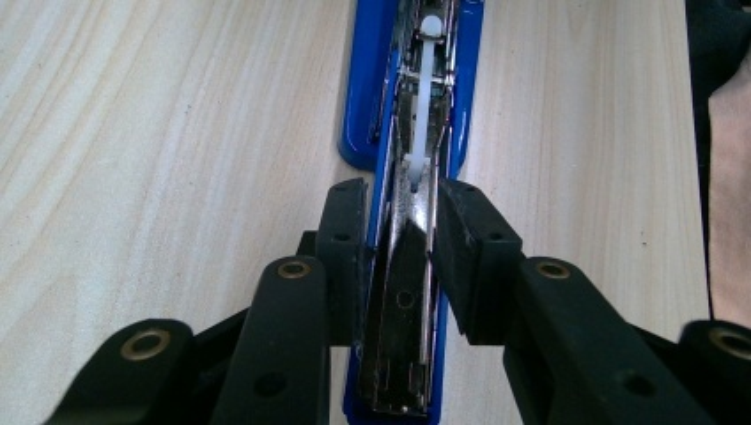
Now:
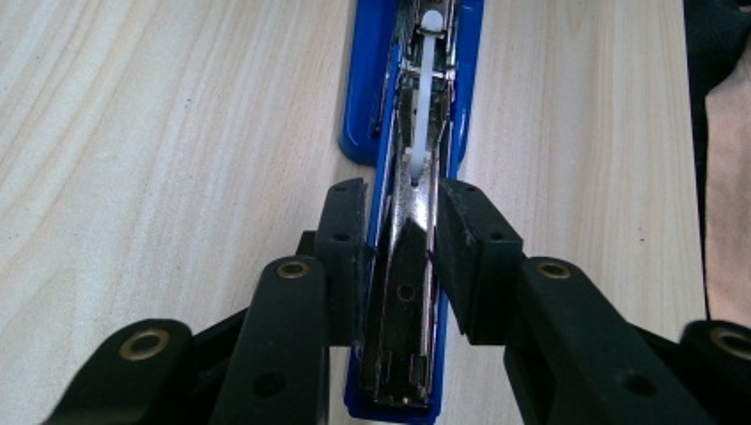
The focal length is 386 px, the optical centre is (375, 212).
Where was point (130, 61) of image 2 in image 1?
[130, 67]
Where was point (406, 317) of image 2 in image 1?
[405, 325]
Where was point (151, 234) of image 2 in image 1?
[151, 241]
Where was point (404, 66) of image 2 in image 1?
[403, 71]
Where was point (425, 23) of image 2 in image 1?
[425, 29]
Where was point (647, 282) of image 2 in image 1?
[650, 286]
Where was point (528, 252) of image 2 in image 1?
[528, 253]
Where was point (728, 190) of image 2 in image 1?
[732, 193]
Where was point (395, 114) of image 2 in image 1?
[394, 120]
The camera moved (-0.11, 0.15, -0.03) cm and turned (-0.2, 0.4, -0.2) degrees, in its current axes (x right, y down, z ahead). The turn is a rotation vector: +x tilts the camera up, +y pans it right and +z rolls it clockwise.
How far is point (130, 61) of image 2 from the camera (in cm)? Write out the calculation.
Same point in image 1: (130, 67)
Lens distortion: small
Without the rotation = (130, 67) rotated by (0.2, -0.4, 0.2) degrees = (126, 64)
Shift in x = 126 - 130 = -4 px, too small to triangulate
Estimated depth ~ 14.7 cm
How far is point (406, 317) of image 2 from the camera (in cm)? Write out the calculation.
Same point in image 1: (405, 325)
Lens distortion: small
Without the rotation = (405, 325) rotated by (0.2, -0.4, 0.2) degrees = (402, 324)
Shift in y = 324 - 317 = 7 px, too small to triangulate
Estimated depth ~ 8.8 cm
